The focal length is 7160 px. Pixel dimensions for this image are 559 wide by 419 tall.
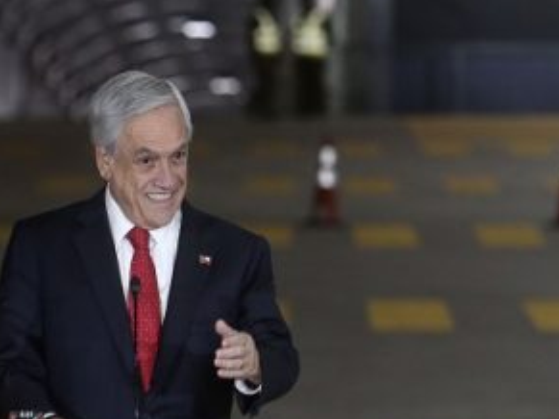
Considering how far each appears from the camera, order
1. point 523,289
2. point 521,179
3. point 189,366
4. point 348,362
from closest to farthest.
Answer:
point 189,366 → point 348,362 → point 523,289 → point 521,179

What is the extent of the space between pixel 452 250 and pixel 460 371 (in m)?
16.6

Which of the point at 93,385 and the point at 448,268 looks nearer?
the point at 93,385

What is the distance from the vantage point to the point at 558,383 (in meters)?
40.2

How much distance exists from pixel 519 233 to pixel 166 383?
4550 centimetres

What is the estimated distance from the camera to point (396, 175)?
77.0 metres

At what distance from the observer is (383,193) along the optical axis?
234 feet

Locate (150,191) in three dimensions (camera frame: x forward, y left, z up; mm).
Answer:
(15298, 275, 39)

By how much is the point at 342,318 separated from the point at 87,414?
31.8 metres

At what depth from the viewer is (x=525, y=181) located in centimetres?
7467

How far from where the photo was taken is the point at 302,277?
174ft

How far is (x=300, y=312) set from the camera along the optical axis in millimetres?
48047

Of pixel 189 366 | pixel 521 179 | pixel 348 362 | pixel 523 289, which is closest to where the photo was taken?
pixel 189 366

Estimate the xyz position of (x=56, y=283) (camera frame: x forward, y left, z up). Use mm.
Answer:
(15748, 491, -163)

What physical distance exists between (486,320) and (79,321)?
103 feet

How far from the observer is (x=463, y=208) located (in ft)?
220

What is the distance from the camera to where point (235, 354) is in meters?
15.0

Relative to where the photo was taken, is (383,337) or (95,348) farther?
(383,337)

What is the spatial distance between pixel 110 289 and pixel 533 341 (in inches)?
1139

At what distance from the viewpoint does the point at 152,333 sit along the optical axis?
15661mm

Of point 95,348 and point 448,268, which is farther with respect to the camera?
point 448,268

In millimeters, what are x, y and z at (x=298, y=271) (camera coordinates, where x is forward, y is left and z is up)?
(53933, -145, -471)

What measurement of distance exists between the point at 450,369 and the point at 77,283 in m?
25.9
